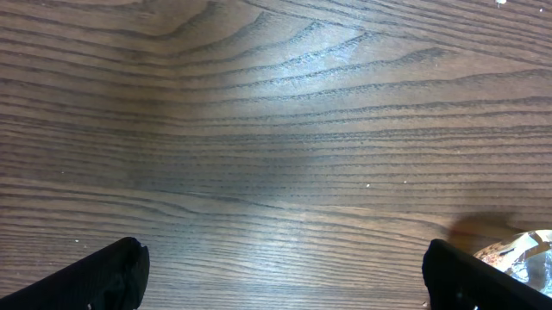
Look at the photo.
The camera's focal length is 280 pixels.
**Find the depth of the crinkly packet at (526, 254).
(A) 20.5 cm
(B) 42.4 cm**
(A) 20.5 cm

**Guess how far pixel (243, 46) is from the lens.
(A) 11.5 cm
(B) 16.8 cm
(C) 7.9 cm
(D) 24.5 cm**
(B) 16.8 cm

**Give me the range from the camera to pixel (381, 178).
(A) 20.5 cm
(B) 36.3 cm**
(A) 20.5 cm

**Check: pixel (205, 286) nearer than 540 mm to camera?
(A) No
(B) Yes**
(B) Yes

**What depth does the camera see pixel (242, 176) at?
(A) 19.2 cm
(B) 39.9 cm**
(A) 19.2 cm

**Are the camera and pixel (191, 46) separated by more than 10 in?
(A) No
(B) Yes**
(A) No

